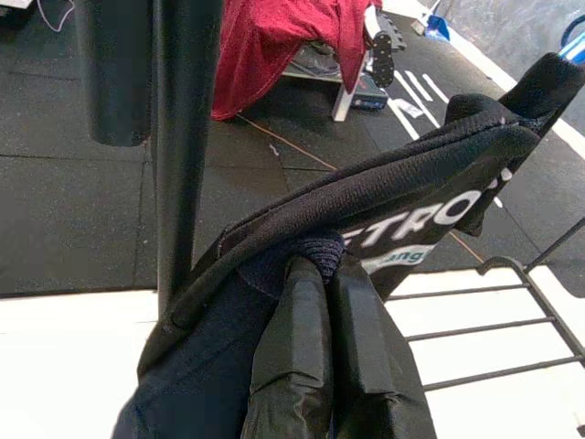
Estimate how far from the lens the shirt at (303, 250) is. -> 9.7 centimetres
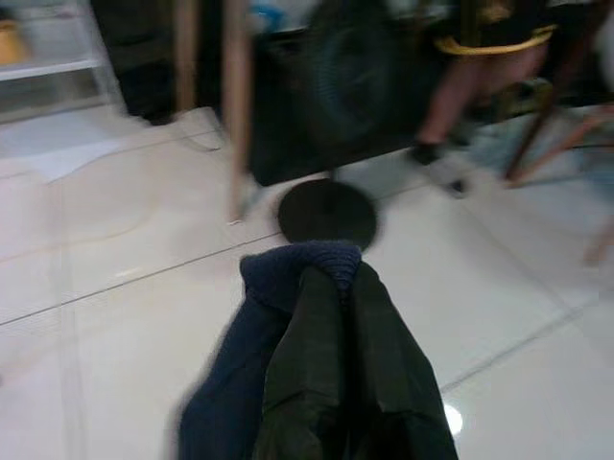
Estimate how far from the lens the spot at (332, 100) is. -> 84.4 centimetres
